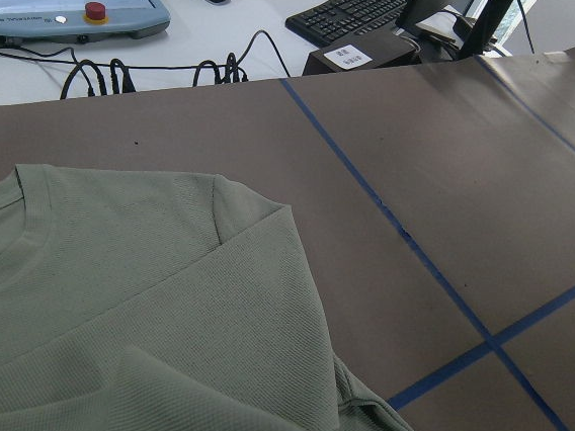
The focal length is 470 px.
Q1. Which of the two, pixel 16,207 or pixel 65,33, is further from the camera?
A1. Pixel 65,33.

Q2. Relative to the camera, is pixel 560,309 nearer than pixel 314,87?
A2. Yes.

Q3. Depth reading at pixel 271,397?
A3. 13.1 inches.

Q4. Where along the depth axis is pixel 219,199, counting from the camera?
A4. 17.4 inches.

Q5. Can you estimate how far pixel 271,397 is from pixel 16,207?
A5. 10.0 inches.

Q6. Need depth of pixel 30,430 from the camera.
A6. 10.9 inches.

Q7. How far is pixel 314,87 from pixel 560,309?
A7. 15.2 inches.

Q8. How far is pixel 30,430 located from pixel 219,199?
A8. 9.3 inches.

